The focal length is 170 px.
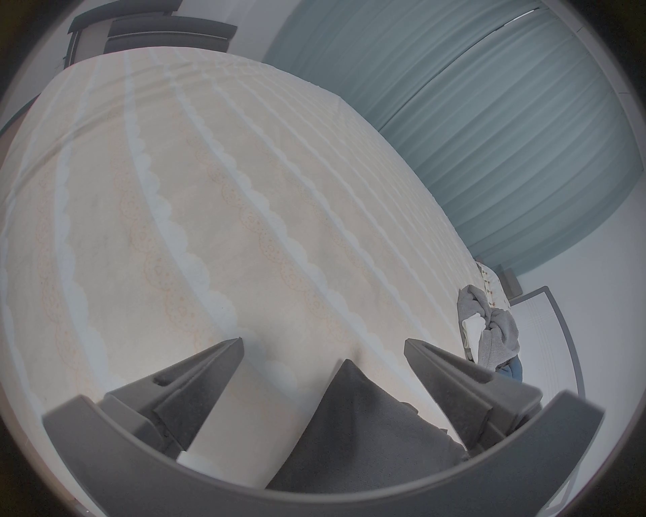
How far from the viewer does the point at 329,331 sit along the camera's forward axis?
0.133 metres

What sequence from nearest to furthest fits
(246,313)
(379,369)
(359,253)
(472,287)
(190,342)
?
(190,342) → (246,313) → (379,369) → (359,253) → (472,287)

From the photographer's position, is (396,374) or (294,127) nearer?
(396,374)

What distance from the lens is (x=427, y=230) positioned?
0.431 metres

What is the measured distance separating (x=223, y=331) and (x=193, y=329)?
17 millimetres

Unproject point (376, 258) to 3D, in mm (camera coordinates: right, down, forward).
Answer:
(68, -1, 215)

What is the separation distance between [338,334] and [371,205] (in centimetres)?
22.0

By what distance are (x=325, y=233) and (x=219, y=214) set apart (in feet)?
0.334

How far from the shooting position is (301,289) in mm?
136

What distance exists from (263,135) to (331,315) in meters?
0.238

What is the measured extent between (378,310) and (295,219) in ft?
0.412

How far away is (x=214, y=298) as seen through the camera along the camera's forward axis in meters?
0.096

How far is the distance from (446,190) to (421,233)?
1132mm

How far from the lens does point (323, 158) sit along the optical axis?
0.857 feet

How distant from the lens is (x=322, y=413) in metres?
0.091

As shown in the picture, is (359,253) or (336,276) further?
(359,253)

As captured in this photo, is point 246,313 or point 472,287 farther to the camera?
point 472,287

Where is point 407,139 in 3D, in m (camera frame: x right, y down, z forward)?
(0.646, -0.909, 1.090)

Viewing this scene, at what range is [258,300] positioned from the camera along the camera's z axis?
0.370 ft

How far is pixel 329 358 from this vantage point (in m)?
0.121

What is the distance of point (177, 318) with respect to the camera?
7.8 cm

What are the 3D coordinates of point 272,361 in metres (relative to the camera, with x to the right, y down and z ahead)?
(-0.032, 0.065, 0.099)

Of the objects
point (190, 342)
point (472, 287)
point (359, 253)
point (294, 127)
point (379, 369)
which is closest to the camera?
point (190, 342)
